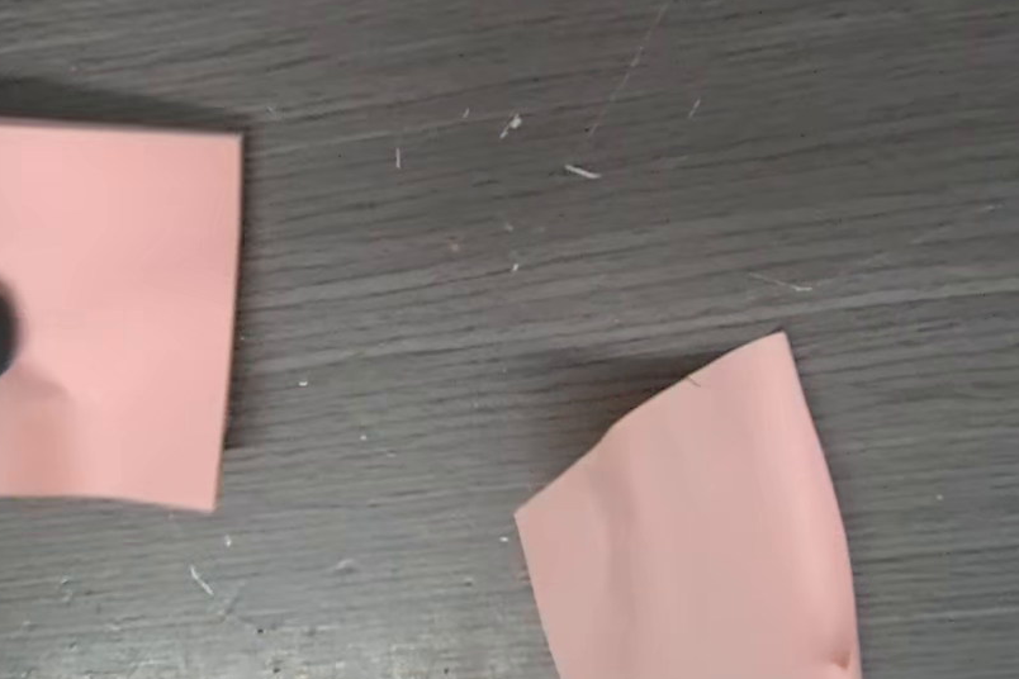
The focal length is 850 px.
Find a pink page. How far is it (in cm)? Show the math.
Pixel: (683, 540)
Edges: (547, 641), (846, 546)
Size in pixels = sqrt((846 - 547)^2 + (641 - 546)^2) = 314 px
Actual size ≈ 6.7 cm
Distance from the camera = focal length * actual size / size in pixels = 850 * 6.7 / 314 = 18.1 cm
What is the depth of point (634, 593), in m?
0.19
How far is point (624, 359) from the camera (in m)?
0.19
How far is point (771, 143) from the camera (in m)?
0.18
